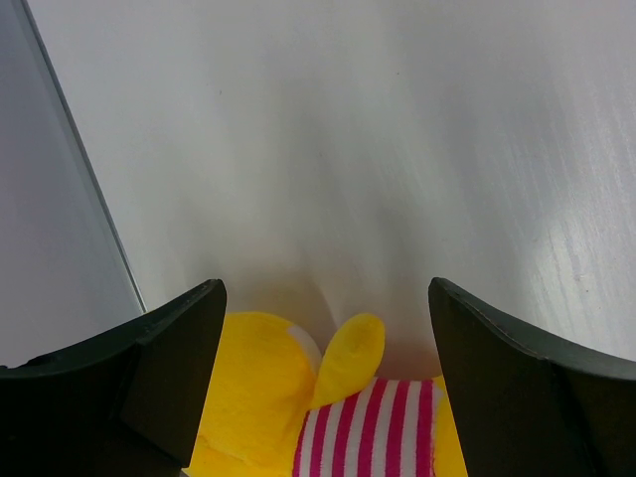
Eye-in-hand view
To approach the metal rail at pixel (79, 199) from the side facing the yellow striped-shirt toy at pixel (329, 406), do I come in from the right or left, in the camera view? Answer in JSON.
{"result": "right"}

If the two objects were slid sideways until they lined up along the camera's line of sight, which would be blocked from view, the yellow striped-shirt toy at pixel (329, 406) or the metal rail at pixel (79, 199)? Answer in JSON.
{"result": "the metal rail"}

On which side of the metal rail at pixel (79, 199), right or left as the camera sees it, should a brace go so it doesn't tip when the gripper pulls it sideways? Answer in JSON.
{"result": "right"}

